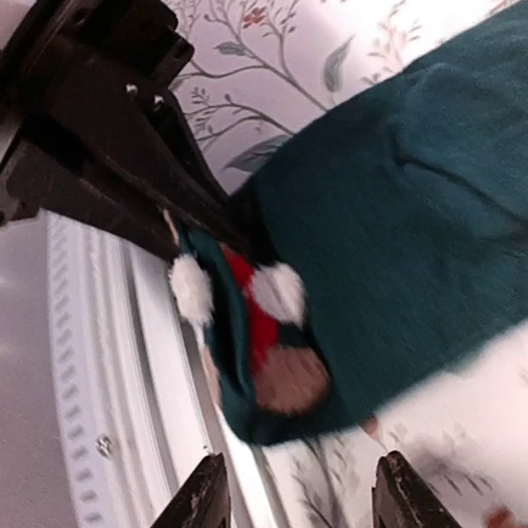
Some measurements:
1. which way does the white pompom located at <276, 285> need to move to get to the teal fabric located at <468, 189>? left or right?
Right.
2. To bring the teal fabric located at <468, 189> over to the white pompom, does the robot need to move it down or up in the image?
Down.
